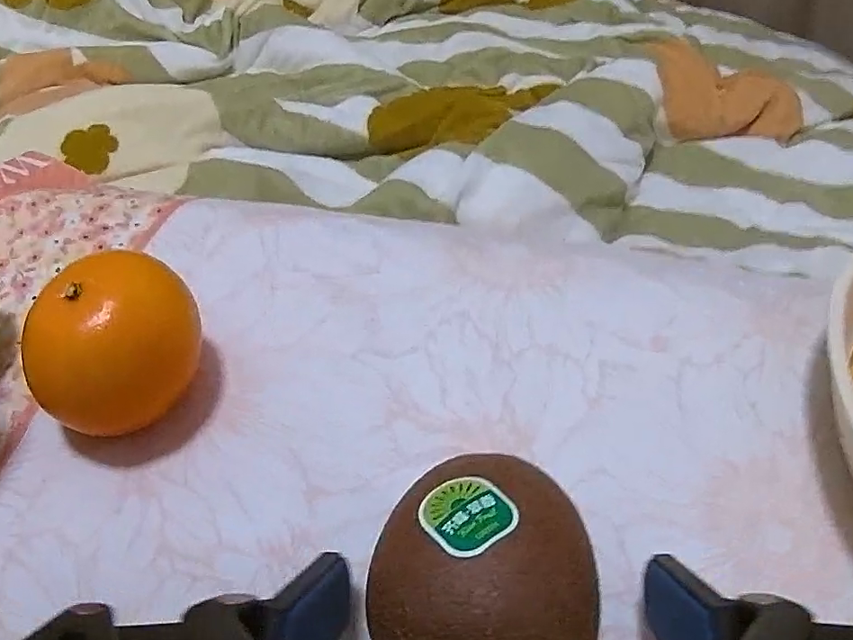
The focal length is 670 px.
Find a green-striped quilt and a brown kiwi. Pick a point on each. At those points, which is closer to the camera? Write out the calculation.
Green-striped quilt: pixel (390, 75), depth ≈ 68.0 cm
Brown kiwi: pixel (480, 607), depth ≈ 13.2 cm
Depths: 13.2 < 68.0
Closer: brown kiwi
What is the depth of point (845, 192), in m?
0.654
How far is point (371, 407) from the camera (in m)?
0.204
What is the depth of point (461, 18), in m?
0.835
